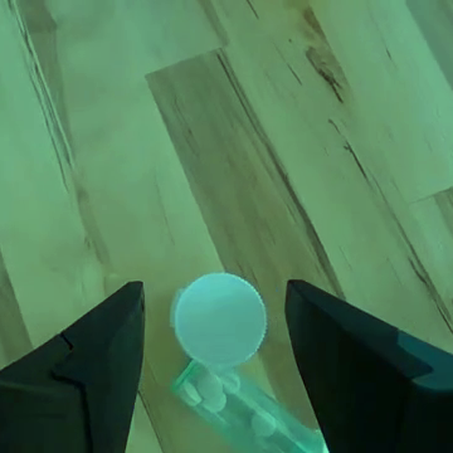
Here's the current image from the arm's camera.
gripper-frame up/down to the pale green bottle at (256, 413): down: 71 mm
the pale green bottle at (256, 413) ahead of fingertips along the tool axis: 31 mm
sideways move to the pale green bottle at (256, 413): right: 19 mm
